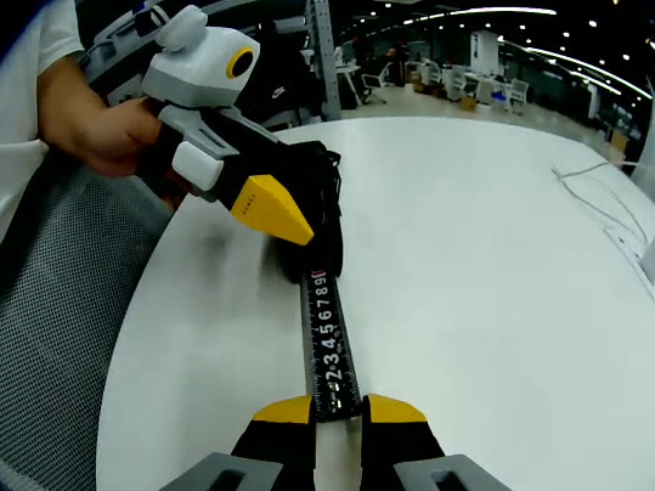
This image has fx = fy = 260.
Q: Measure the case at pixel (310,219) to the blade at pixel (327,345), straight line. Use cm.
A: 8.2 cm
Q: Is the blade at pixel (327,345) at less than 8 cm from the camera? Yes or no?
A: no
Q: Please compare the spot at pixel (118,278) and the case at pixel (310,219) and say which is nearer to the camera.
A: the case at pixel (310,219)
